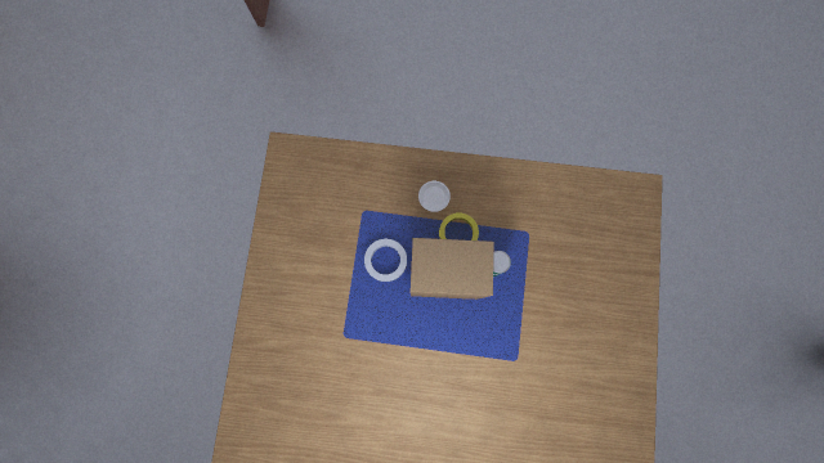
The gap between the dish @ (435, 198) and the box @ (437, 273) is 110 millimetres.
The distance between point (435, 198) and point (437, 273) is 333 millimetres.
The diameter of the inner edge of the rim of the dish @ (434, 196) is 75 millimetres.
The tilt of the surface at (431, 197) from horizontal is 1°.
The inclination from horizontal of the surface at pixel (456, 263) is 0°.
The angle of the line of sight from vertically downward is 10°.
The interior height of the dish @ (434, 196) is 12 millimetres.
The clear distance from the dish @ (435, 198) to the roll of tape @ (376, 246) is 116 millimetres.
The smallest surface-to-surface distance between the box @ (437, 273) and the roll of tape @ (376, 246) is 14 millimetres.
